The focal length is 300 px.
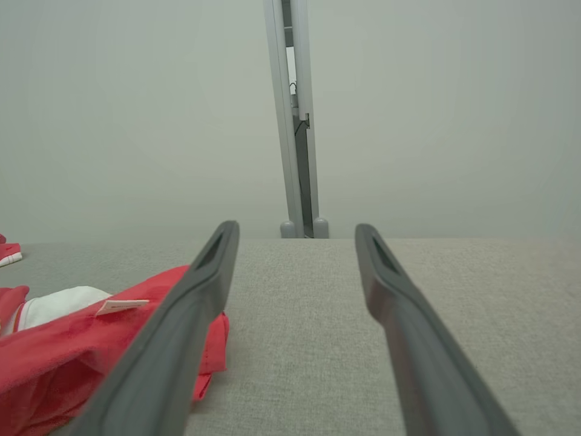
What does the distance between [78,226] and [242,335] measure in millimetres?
835

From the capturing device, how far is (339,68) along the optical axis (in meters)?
0.62

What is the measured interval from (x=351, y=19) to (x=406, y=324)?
668 millimetres

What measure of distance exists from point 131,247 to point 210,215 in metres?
0.33

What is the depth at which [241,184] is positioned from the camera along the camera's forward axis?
73.9 centimetres

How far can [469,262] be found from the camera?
1.066 ft

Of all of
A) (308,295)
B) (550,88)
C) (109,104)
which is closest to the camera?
(308,295)

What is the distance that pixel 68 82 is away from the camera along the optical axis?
70.7 cm

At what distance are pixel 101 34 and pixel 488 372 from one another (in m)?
0.88

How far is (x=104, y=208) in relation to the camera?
82.1cm

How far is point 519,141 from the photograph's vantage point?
0.61 m

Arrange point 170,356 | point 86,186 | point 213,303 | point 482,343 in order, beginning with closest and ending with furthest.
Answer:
1. point 170,356
2. point 213,303
3. point 482,343
4. point 86,186

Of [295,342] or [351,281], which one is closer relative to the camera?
[295,342]

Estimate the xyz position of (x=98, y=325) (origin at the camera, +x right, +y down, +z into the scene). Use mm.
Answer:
(-133, 74, 201)

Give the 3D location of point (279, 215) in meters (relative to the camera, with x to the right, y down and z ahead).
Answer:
(-0.028, -0.007, 0.756)

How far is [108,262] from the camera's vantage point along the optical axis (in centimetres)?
41.4

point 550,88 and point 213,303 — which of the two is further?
point 550,88

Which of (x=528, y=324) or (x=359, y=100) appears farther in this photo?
(x=359, y=100)

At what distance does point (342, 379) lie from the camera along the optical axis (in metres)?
0.20

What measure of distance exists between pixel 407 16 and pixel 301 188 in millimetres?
405

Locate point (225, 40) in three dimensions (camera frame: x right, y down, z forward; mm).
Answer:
(-133, -363, 629)

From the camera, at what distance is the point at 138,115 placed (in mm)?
713

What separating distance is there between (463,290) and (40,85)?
3.153 feet
